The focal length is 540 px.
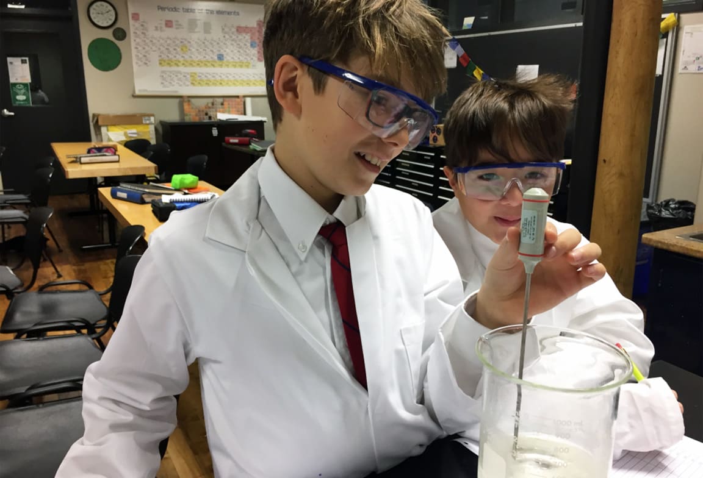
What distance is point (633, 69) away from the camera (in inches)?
83.8

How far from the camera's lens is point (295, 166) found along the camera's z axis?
97cm

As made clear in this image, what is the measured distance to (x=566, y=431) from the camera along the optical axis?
0.59 m

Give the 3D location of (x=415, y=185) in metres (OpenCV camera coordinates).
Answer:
(0.46, -0.38, 3.91)

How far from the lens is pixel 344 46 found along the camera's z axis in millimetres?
841

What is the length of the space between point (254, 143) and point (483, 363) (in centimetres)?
475

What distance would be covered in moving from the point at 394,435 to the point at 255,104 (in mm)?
8038

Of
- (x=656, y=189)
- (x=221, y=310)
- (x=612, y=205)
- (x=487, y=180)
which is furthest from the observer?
(x=656, y=189)

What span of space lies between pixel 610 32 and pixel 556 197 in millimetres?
869

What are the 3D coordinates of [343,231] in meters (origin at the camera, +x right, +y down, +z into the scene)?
(-0.01, -0.01, 1.00)

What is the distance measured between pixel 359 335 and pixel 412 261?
210 mm

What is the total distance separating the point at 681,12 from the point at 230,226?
3.98m

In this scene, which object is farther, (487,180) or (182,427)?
(182,427)

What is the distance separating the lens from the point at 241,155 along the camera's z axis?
7.28m

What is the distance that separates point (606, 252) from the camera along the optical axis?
2.32 m

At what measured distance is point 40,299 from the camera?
278 cm

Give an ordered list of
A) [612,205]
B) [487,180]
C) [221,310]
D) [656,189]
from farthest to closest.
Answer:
[656,189]
[612,205]
[487,180]
[221,310]

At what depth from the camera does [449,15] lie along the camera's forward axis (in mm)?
4027

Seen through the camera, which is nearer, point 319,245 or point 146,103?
point 319,245

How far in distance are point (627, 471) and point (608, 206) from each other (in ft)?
5.33

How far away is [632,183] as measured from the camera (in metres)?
2.24

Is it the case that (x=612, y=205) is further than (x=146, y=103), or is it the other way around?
(x=146, y=103)

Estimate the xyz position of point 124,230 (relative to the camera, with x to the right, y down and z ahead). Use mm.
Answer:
(-1126, -41, 2695)
